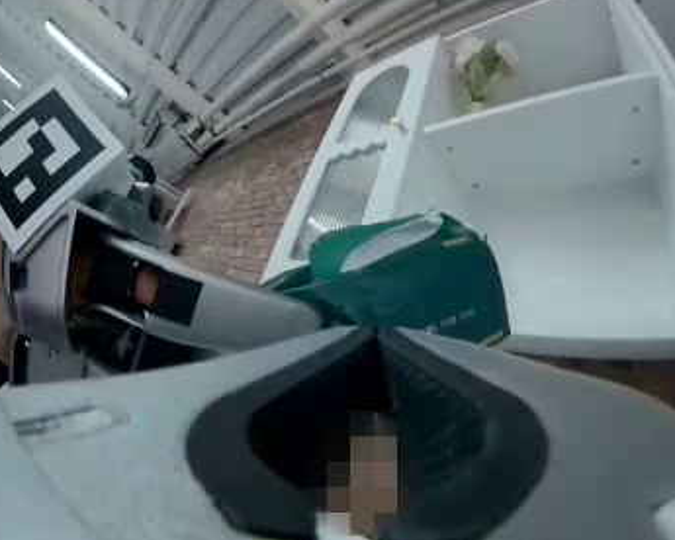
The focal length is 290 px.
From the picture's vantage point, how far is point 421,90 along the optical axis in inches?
19.44

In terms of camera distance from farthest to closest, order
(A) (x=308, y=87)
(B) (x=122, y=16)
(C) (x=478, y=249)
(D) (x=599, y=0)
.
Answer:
(B) (x=122, y=16)
(A) (x=308, y=87)
(D) (x=599, y=0)
(C) (x=478, y=249)

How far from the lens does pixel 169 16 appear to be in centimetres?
187.2

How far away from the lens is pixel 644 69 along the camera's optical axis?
0.767ft

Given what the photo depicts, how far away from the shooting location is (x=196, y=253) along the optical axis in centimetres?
217.8

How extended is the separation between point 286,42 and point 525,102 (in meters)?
1.637

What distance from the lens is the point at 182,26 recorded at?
1.951 m

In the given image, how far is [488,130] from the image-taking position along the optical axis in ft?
1.342

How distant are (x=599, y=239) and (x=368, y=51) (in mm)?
1497

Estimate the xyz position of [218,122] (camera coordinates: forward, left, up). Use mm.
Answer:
(2631, 1238, 1393)

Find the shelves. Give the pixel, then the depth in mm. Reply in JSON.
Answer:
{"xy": [613, 177], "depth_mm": 384}

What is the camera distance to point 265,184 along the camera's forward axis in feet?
5.863

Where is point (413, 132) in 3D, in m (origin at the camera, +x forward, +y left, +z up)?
(0.470, -0.134, 0.240)

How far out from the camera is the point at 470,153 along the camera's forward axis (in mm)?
478

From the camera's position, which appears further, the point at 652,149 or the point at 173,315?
the point at 652,149

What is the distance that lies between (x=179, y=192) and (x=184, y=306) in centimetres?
363.0

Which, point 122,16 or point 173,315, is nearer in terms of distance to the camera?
point 173,315

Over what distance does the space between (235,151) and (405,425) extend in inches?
122.31

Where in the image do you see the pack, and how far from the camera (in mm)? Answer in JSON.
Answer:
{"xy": [421, 274], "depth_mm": 155}
